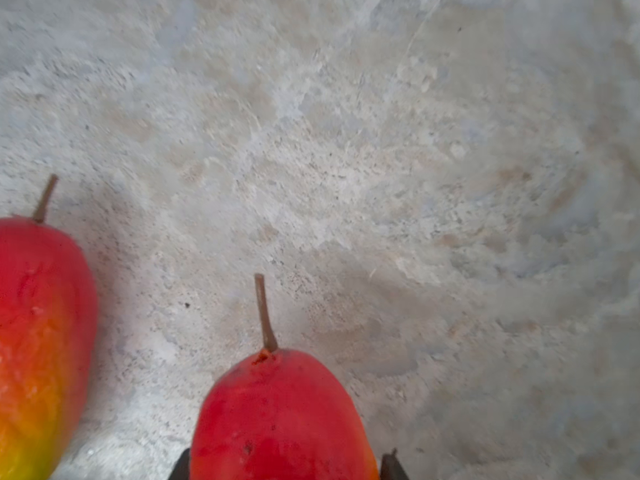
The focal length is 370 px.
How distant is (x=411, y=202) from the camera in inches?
5.28

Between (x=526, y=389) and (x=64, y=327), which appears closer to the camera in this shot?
(x=64, y=327)

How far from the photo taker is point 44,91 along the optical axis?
0.442 feet

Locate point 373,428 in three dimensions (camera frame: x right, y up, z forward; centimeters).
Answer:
(1.8, -6.0, 12.5)

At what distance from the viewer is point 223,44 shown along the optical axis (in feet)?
0.45

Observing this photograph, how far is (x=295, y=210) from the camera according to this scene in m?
0.13

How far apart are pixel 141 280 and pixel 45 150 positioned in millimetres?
56

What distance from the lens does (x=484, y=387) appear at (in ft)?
0.42

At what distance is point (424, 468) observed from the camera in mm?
124

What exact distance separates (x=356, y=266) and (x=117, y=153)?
0.09 meters

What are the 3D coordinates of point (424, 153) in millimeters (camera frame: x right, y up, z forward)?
(37, 29, 136)

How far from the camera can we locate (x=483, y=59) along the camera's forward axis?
14.1cm

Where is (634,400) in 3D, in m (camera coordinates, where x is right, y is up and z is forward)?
(0.108, -0.052, 0.128)

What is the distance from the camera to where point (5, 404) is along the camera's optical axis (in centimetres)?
9.4

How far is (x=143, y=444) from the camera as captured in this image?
0.12 metres

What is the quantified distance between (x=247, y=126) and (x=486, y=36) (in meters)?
0.09

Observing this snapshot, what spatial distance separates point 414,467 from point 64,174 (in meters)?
0.15

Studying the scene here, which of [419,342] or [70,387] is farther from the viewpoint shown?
[419,342]

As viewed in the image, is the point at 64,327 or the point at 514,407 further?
the point at 514,407

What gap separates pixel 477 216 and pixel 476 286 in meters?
0.02

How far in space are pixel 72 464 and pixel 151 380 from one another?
0.04m
